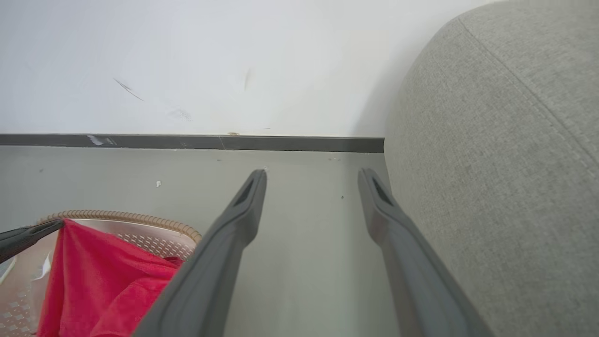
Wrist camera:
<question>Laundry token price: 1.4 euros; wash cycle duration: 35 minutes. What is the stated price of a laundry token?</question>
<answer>1.4 euros.</answer>
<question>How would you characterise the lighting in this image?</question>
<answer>Fairly even and soft.</answer>
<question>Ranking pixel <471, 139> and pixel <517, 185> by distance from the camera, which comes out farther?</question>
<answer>Pixel <471, 139>.</answer>
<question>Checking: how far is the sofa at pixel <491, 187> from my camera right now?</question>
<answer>0.146 metres.</answer>
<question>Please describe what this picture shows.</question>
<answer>The picture shows two dark gripper fingers above a grey floor, with a red cloth in a perforated basket at the lower left, a grey upholstered piece of furniture at the right, and a white wall with a dark baseboard behind.</answer>
